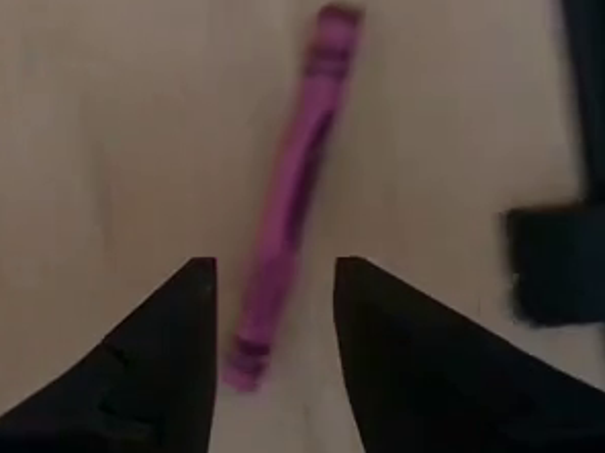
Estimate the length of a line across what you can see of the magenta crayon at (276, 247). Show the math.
Actual size ~ 8.5 cm
Opposite edges: (238, 388), (343, 4)
Size in the image = sqrt((343 - 238)**2 + (388 - 4)**2) = 398 px
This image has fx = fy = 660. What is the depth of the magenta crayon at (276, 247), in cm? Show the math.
Depth = focal length * actual size / size in the image = 660 * 8.5 / 398 = 14.1 cm
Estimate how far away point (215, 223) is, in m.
0.142
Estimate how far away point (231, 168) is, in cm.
14.2
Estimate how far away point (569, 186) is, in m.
0.149
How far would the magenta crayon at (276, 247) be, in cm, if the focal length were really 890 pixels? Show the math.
Depth = focal length * actual size / size in the image = 890 * 8.5 / 398 = 19.0 cm
